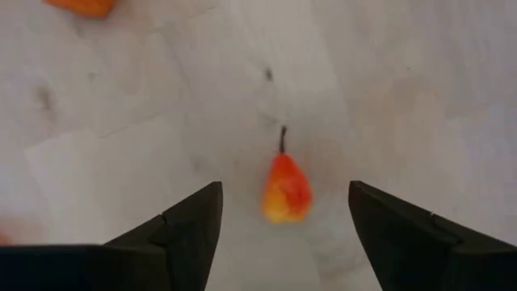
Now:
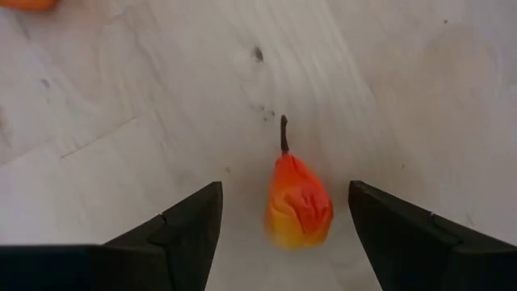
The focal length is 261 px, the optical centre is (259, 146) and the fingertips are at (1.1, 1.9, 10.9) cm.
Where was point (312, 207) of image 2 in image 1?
[298, 194]
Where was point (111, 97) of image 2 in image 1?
[146, 93]
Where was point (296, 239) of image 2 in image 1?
[283, 217]
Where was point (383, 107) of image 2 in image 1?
[357, 125]
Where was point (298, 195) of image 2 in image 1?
[289, 184]
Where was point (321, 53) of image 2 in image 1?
[316, 80]
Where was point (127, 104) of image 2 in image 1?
[158, 101]
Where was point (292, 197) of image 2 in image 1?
[284, 186]
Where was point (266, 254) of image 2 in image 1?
[259, 227]
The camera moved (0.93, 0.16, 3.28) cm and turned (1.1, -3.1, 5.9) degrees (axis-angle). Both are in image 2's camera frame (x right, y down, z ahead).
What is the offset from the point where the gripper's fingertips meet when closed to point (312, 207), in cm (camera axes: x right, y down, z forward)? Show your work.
In image 1: (298, 194)
Lens distortion: small, but there's too little parallax to triangulate reliably
Depth ≈ 8.9 cm
Right of the camera = (x − centre x) × depth ÷ focal length = (312 − 259) × 8.9 ÷ 261 = 1.8 cm
Down from the camera = (y − centre y) × depth ÷ focal length = (207 − 146) × 8.9 ÷ 261 = 2.1 cm
From the fingertips = (right, down, depth) − fingertips = (1.8, 2.1, 8.9) − (1.1, 1.9, 10.9) = (0.7, 0.2, -2.0) cm
Between the fingers? yes
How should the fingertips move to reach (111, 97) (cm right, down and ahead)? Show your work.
In image 1: (146, 93)
Lens distortion: small
Without the rotation = (146, 93) rotated by (-1.1, 3.1, -5.9) degrees = (158, 110)
Shift in x = 158 − 111 = 47 px
Pixels from centre = 158 − 259 = -101 px
Depth = (focal length × move right − pixels from centre × move ahead) ÷ shift = (261 × 0.93 − (-101) × 3.28) ÷ 47 = (242.73 − (-331.28)) ÷ 47 = 574.01 ÷ 47 = 12.2 cm
Right of the camera = (x − centre x) × depth ÷ focal length = (111 − 259) × 12.2 ÷ 261 = -6.9 cm
Down from the camera = (y − centre y) × depth ÷ focal length = (97 − 146) × 12.2 ÷ 261 = -2.3 cm
From the fingertips = (right, down, depth) − fingertips = (-6.9, -2.3, 12.2) − (1.1, 1.9, 10.9) = (-8.0, -4.2, 1.3) cm
Between the fingers? no
